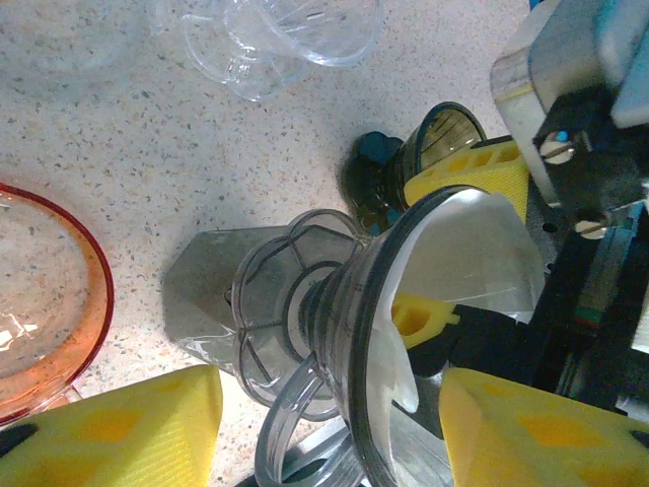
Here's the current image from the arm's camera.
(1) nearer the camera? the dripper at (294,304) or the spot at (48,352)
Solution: The nearer one is the dripper at (294,304).
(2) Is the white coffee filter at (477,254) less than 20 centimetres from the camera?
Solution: Yes
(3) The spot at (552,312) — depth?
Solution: Roughly 10.7 centimetres.
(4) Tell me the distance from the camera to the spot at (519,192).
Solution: Somewhere near 16.0 centimetres.
